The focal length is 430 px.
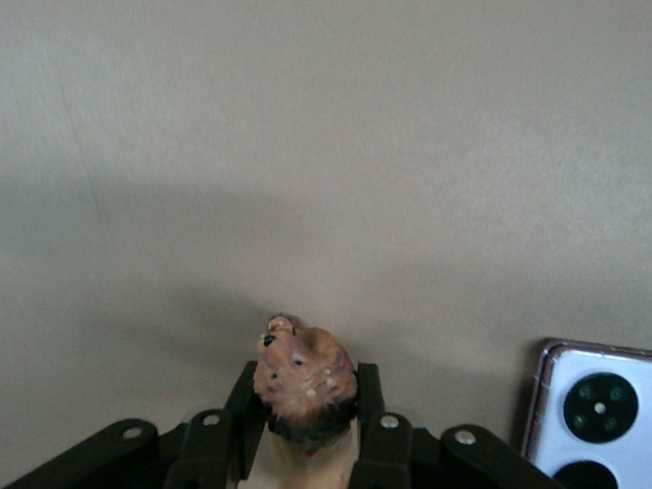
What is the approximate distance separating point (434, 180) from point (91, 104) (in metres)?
0.152

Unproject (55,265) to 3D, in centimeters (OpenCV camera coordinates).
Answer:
(-12.1, 0.9, 19.6)

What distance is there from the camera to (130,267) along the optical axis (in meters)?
0.194

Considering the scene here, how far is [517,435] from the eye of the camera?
0.196m

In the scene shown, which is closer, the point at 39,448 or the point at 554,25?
the point at 554,25

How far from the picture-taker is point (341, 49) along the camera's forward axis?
182mm

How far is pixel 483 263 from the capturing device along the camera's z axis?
189 millimetres

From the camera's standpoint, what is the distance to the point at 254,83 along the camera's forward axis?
0.607 feet

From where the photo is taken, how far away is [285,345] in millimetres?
133

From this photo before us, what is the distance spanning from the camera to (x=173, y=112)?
187 millimetres

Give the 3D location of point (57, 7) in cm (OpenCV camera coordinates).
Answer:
(-11.3, -10.0, 18.5)

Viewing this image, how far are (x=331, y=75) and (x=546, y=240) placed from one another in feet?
0.386

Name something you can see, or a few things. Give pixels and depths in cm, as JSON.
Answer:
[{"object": "lion statue", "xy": [303, 388], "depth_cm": 12.8}]

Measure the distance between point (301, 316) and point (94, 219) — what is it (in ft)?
0.330

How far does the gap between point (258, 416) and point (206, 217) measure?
0.290 ft

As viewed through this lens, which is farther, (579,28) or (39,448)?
(39,448)

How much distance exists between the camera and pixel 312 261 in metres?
0.191
